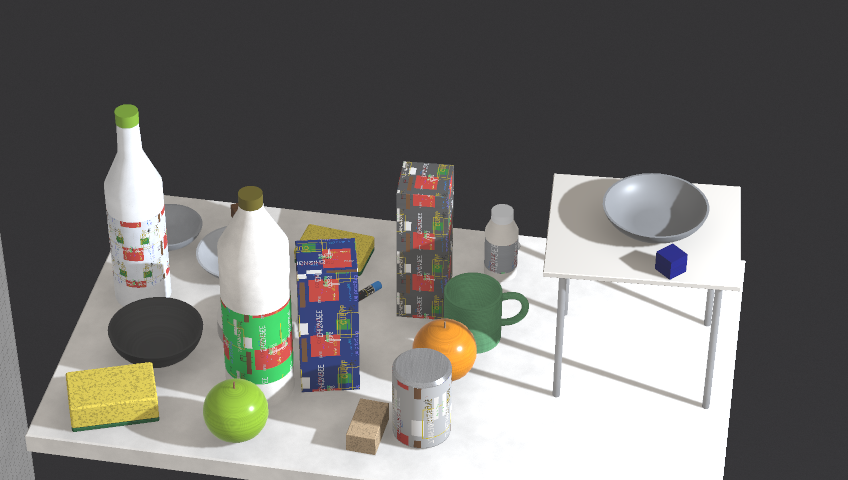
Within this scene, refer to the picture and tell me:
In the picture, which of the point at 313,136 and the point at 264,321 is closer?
the point at 264,321

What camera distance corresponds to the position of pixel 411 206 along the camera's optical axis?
2895 mm

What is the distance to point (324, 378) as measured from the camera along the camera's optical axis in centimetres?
288.1

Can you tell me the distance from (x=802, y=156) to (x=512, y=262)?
1.554m

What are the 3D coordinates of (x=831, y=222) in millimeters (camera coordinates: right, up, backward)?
(780, 34, -4296)

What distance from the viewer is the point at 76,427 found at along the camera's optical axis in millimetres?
2828

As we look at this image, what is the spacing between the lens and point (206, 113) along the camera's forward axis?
4.569 meters

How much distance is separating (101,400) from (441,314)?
1.563 ft

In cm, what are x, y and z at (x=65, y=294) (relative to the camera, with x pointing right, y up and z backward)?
(-65.7, -10.0, -411.4)

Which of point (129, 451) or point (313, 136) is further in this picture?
point (313, 136)

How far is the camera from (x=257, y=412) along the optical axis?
278.2 centimetres

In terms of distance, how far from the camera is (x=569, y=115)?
4.570m

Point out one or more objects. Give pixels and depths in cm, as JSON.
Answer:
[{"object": "can", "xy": [421, 398], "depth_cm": 275.5}]

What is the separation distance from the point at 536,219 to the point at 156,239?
1.454m

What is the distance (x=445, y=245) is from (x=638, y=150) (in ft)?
5.282

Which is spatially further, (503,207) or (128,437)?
(503,207)

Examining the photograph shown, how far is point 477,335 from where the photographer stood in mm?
2935

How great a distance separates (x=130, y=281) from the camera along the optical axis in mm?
2990
